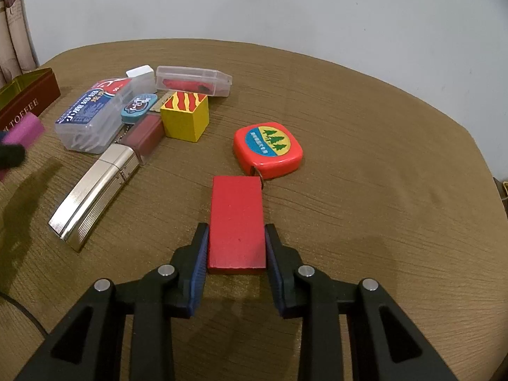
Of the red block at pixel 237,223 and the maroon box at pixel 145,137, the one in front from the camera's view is the red block.
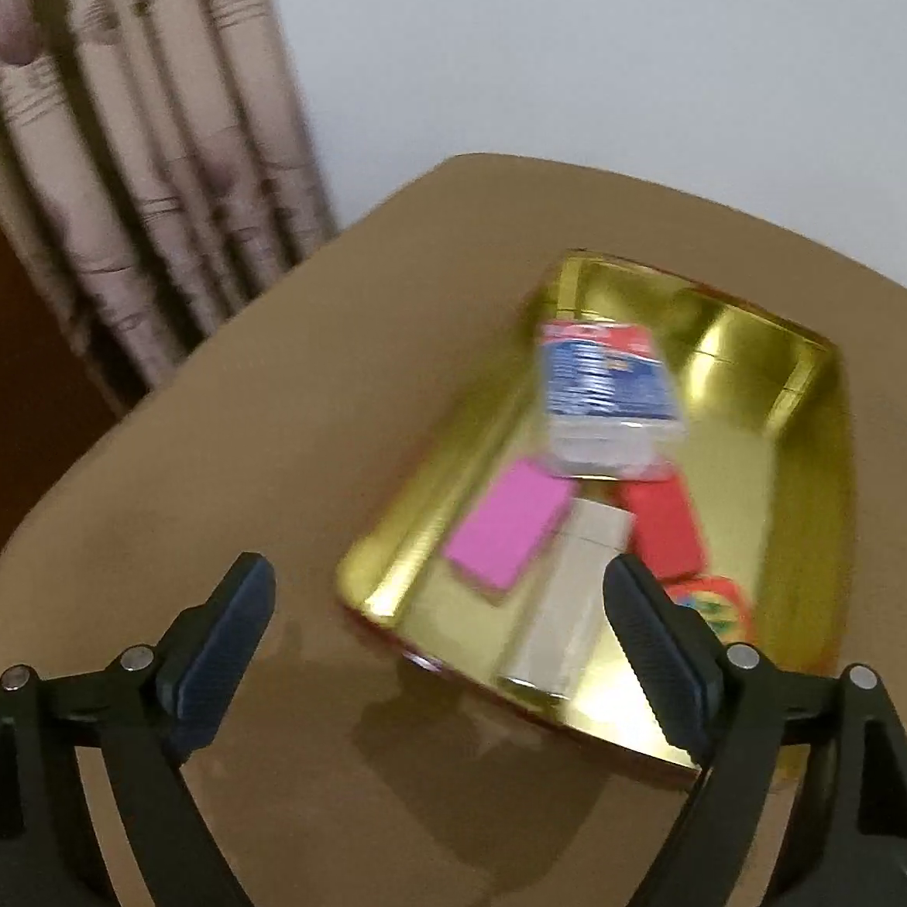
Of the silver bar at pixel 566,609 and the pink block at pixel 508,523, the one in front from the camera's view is the silver bar.
